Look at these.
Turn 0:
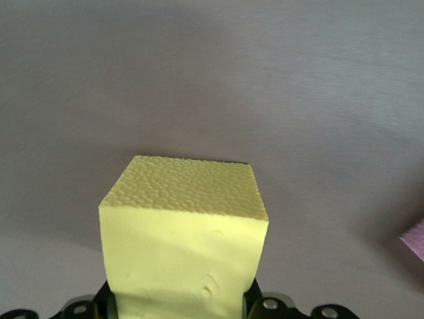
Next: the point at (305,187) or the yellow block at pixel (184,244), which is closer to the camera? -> The yellow block at pixel (184,244)
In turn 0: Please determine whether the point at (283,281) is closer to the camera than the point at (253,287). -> No
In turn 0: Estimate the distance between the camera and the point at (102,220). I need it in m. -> Approx. 0.114 m
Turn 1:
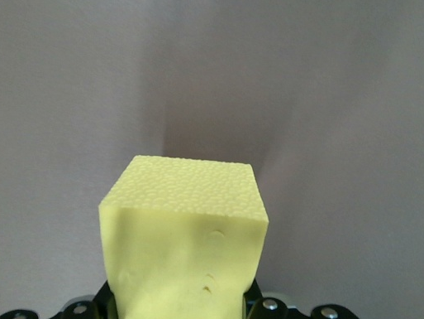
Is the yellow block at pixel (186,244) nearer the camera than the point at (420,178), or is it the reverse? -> The yellow block at pixel (186,244)
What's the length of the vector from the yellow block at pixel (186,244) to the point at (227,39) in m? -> Approx. 0.126 m
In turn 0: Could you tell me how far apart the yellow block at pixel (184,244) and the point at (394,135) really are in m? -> Approx. 0.124 m
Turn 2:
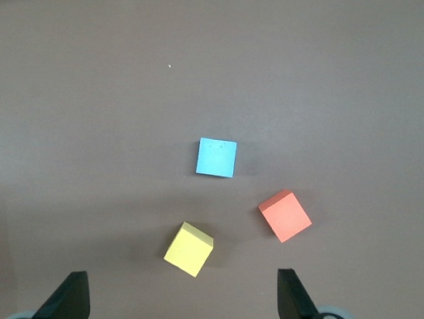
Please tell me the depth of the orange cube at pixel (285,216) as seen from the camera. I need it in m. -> Approx. 0.540 m
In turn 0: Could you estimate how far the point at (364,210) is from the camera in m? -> Approx. 0.181 m
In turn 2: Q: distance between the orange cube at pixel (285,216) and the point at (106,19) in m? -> Approx. 0.482 m
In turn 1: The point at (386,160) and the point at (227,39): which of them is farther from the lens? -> The point at (386,160)
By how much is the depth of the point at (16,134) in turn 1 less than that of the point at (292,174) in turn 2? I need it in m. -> 0.395 m
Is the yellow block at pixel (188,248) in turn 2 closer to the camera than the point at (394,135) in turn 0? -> No
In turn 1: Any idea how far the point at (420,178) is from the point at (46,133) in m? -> Approx. 0.254 m
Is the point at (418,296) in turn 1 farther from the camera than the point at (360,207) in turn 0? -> Yes
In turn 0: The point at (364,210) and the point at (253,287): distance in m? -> Approx. 0.090 m
